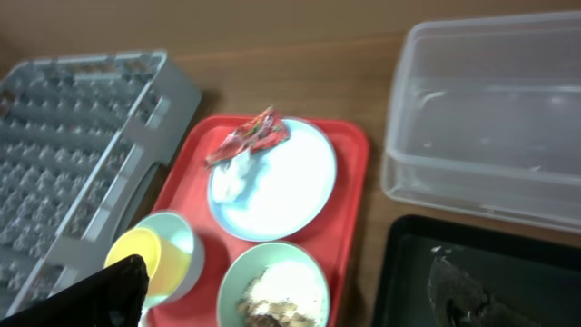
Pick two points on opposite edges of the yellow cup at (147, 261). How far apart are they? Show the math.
Real size ≈ 8.9 cm
Edges: (116, 241), (179, 282)
Size in pixels = sqrt((179 - 116)^2 + (282 - 241)^2) = 75 px
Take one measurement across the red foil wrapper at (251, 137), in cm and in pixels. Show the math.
Real size ≈ 12.5 cm
Edges: (206, 162), (281, 121)
Size in pixels = sqrt((281 - 206)^2 + (162 - 121)^2) = 85 px
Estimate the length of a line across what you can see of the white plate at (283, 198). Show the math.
Real size ≈ 18.1 cm
Edges: (221, 225), (332, 145)
Size in pixels = sqrt((332 - 221)^2 + (225 - 145)^2) = 137 px
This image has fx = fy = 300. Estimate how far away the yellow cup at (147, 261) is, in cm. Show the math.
Distance from the camera = focal length * real size / size in pixels = 300 * 8.9 / 75 = 35.6 cm
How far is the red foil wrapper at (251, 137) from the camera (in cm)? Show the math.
Distance from the camera = focal length * real size / size in pixels = 300 * 12.5 / 85 = 44.1 cm
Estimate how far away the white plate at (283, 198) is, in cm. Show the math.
Distance from the camera = focal length * real size / size in pixels = 300 * 18.1 / 137 = 39.6 cm
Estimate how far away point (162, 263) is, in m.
0.318
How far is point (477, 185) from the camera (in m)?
0.293
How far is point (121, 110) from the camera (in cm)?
54.0
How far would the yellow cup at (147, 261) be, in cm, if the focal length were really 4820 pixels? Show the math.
Distance from the camera = focal length * real size / size in pixels = 4820 * 8.9 / 75 = 572.0 cm
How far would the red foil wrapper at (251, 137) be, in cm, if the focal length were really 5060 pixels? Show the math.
Distance from the camera = focal length * real size / size in pixels = 5060 * 12.5 / 85 = 744.1 cm
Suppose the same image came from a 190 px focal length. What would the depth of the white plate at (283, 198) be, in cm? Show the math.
Distance from the camera = focal length * real size / size in pixels = 190 * 18.1 / 137 = 25.1 cm
